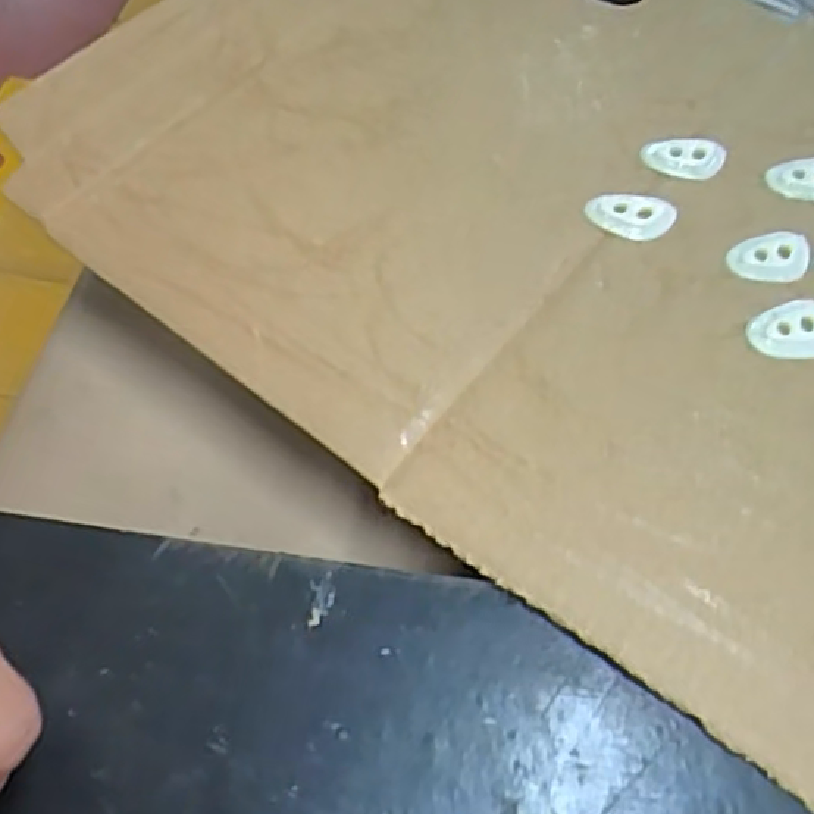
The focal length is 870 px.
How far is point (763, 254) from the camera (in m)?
0.243
